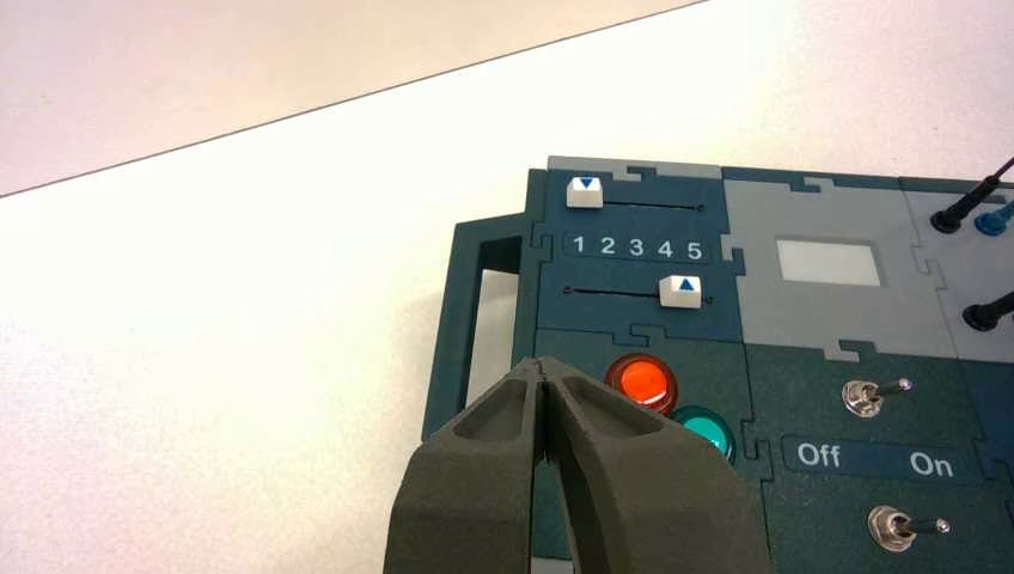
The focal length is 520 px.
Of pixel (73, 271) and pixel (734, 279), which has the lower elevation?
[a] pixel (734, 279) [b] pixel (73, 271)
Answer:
b
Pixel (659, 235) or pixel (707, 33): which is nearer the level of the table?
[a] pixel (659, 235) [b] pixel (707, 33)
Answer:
b
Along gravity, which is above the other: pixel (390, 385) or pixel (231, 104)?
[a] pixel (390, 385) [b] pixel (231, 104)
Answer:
b
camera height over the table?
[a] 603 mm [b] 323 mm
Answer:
b
